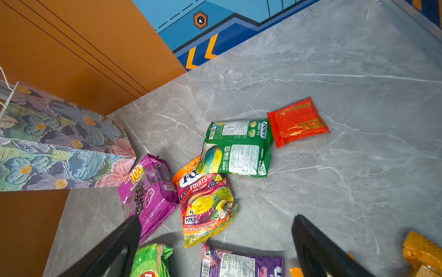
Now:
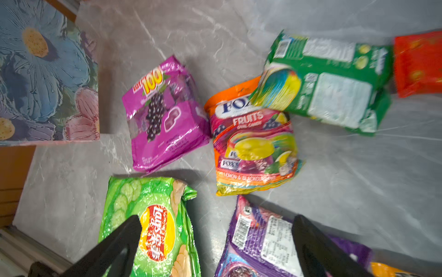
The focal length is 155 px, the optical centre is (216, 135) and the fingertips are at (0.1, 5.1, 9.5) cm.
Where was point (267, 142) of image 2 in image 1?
[210, 197]
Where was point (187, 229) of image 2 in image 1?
out of view
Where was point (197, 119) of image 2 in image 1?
[165, 193]
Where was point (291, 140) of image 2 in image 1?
[225, 191]
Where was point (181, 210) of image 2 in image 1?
[162, 270]
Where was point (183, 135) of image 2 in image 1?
[156, 207]
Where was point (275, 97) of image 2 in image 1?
[210, 165]
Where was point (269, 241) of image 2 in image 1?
[223, 274]
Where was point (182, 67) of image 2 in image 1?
[155, 158]
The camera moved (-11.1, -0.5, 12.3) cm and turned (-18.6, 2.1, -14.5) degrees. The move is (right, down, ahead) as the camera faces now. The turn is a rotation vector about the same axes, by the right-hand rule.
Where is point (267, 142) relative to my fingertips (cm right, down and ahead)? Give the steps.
In image 1: (210, 197)
Lens distortion: small
Corrected for the turn = (210, 197) rotated by (18.6, -2.1, 14.5) degrees = (197, 140)
Parallax in x = 197 − 267 = -70 px
Pixels from centre = 197 − 216 = -19 px
Depth = (focal length × move right − pixels from centre × move ahead) / parallax = (155 × (-11.1) − (-19) × 12.3) / (-70) = (-1720.5 − (-233.7)) / (-70) = -1486.8 / (-70) = 21.2 cm
Right of the camera = (x − centre x) × depth / focal length = (267 − 216) × 21.2 / 155 = 7.0 cm
Down from the camera = (y − centre y) × depth / focal length = (142 − 135) × 21.2 / 155 = 1.0 cm
From the fingertips = (right, down, depth) − fingertips = (7.0, 1.0, 21.2) − (0.1, 5.1, 9.5) = (6.9, -4.1, 11.7) cm
Between the fingers? no
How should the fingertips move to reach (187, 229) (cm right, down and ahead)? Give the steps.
In image 1: out of view, so can't triangulate
Depth by eye ≈ 23.4 cm
Right of the camera ≈ -4.3 cm
Down from the camera ≈ 13.2 cm
From the fingertips = (right, down, depth) − fingertips = (-4.3, 13.2, 23.4) − (0.1, 5.1, 9.5) = (-4.4, 8.1, 13.9) cm
Between the fingers? no
